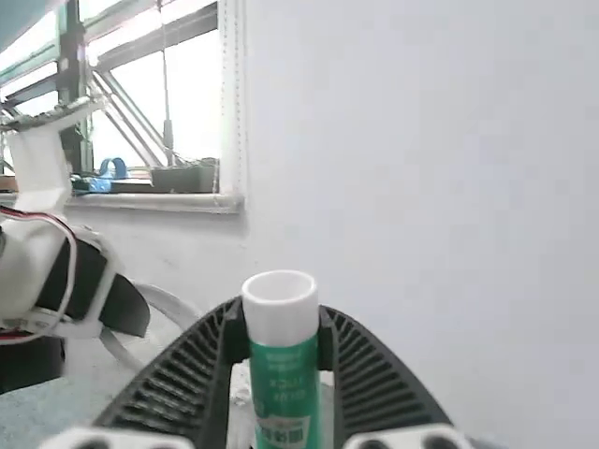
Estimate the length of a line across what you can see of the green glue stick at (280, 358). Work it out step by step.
Physical size ~ 1.9 cm
Edge pixels: (250, 359), (317, 358)
Apparent size = sqrt((317 - 250)**2 + (359 - 358)**2) = 67 px
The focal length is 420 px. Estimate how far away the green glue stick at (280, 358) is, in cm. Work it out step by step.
Distance = focal length * physical size / apparent size = 420 * 1.9 / 67 = 11.9 cm
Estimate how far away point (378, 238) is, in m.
0.61
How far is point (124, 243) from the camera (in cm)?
105.5
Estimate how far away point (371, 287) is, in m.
0.62
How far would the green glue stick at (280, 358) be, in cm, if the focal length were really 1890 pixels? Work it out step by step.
Distance = focal length * physical size / apparent size = 1890 * 1.9 / 67 = 53.6 cm
